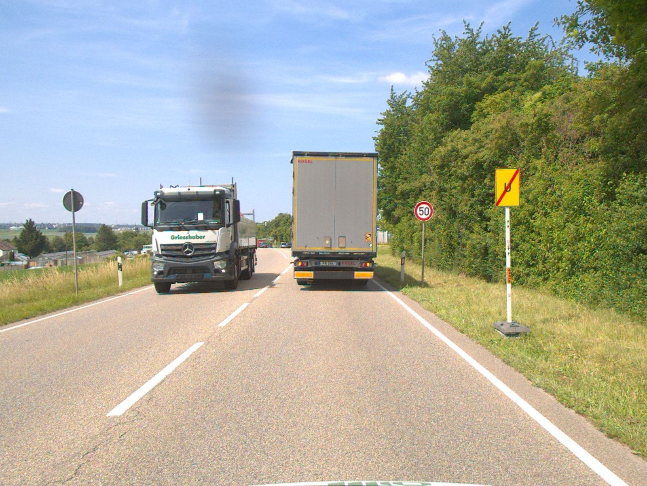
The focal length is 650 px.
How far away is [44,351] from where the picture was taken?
31.6ft

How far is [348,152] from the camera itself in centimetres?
1887

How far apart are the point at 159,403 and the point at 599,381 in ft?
14.5

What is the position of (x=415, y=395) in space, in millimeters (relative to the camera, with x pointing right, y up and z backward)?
(911, -1442, -6489)

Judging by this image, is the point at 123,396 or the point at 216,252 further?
the point at 216,252

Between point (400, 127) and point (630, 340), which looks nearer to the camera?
point (630, 340)

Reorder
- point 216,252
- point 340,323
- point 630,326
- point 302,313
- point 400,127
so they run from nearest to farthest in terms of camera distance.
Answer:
1. point 630,326
2. point 340,323
3. point 302,313
4. point 216,252
5. point 400,127

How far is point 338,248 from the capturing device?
18.9m

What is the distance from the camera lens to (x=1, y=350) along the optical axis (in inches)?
394

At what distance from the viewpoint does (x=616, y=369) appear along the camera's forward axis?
7666mm

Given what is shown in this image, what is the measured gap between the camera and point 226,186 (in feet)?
74.0

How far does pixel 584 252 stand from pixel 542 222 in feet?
7.87

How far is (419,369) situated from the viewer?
7.76 metres

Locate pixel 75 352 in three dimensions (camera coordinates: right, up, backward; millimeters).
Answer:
(-3547, -1492, -9451)

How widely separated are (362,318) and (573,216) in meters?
5.47

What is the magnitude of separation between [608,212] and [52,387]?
10.4m

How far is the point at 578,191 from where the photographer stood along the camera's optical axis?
14091 millimetres

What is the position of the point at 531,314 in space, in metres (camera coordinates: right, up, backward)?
(3.88, -1.26, -12.08)

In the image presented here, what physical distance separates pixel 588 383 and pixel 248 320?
698 centimetres

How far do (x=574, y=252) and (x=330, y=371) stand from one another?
8.55 meters

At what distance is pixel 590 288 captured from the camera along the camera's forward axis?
1252 centimetres

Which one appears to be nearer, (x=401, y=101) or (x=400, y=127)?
(x=400, y=127)

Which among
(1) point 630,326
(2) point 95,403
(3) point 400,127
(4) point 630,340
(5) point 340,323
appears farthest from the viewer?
(3) point 400,127
